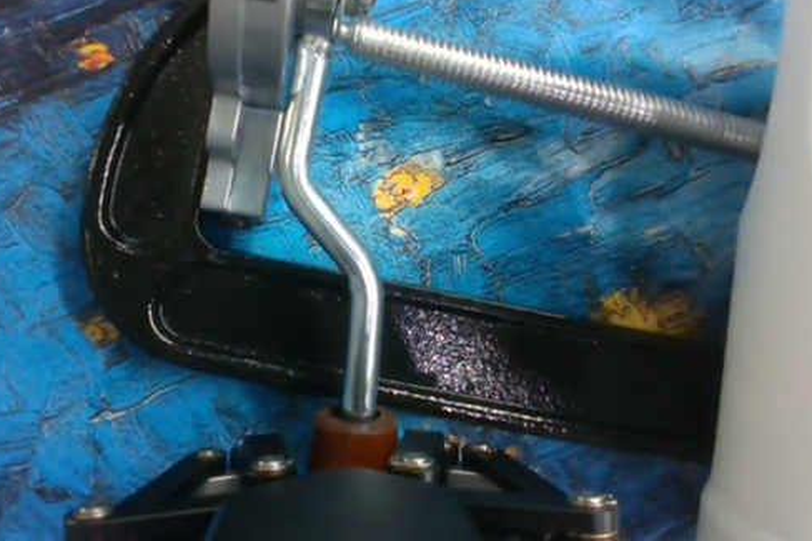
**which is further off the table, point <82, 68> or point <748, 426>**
Point <748, 426>.

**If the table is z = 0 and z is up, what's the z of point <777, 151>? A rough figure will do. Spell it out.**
Seven centimetres.

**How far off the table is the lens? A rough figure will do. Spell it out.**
Twenty-eight centimetres.

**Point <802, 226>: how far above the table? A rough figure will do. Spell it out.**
Eight centimetres.

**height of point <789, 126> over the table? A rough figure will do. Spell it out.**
Eight centimetres.

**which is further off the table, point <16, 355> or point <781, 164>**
Point <781, 164>.

